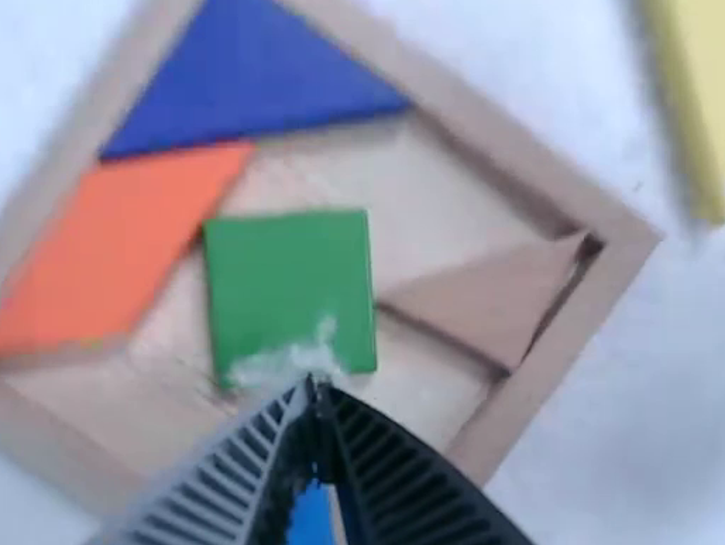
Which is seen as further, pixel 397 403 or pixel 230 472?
pixel 397 403

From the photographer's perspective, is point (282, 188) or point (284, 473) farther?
point (282, 188)

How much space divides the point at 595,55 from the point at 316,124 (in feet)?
0.210

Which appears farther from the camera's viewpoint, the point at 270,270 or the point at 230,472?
the point at 270,270

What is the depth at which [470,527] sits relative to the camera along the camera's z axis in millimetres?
88

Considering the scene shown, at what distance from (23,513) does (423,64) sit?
0.448 ft

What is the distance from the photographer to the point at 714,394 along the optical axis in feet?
0.486

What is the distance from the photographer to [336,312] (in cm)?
14.3

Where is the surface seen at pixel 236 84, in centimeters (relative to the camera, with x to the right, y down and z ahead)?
(-2.8, -4.1, 14.1)

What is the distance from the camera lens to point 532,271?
145mm

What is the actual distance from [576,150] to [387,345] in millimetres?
61

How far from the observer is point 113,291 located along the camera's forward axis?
0.143 metres

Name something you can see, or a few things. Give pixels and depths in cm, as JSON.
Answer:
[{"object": "wooden tray", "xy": [549, 342], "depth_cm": 14.6}]

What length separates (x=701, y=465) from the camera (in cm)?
14.9

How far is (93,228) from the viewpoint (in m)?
0.143

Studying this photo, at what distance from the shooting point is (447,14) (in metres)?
0.144

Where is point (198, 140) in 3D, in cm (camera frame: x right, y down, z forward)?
(-3.7, -2.9, 14.2)
